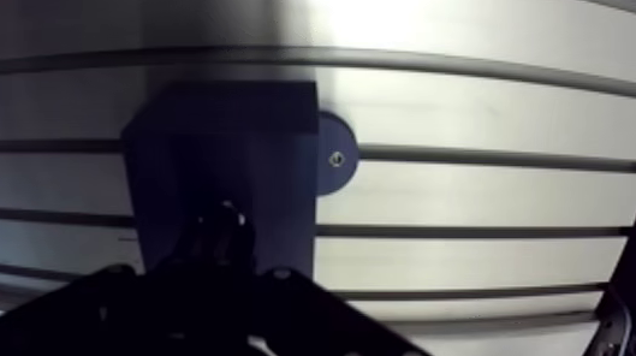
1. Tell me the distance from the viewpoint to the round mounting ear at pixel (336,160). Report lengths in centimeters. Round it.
Roughly 23 cm from the viewpoint.
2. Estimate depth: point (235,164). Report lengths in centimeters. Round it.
Depth: 17 cm.
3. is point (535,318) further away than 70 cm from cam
No.
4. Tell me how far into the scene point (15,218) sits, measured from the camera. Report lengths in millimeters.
I'd say 262 mm.
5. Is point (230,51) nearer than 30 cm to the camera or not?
Yes.
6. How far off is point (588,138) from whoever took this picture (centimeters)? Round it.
Estimated at 24 cm.
